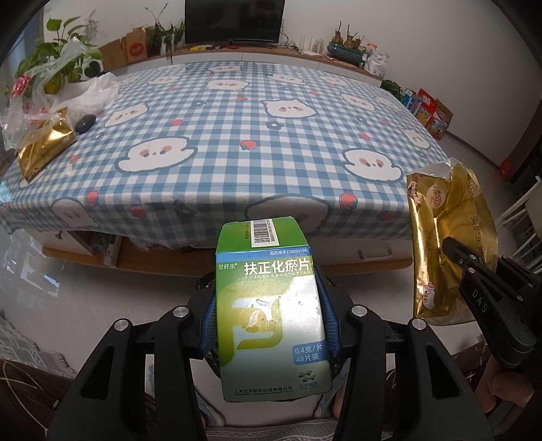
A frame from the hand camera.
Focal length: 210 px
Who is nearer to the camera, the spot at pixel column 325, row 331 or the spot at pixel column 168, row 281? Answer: spot at pixel column 325, row 331
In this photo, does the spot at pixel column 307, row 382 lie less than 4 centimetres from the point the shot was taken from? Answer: Nope.
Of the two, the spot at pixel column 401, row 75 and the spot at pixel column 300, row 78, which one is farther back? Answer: spot at pixel column 401, row 75
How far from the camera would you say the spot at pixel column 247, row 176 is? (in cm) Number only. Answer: 24.9
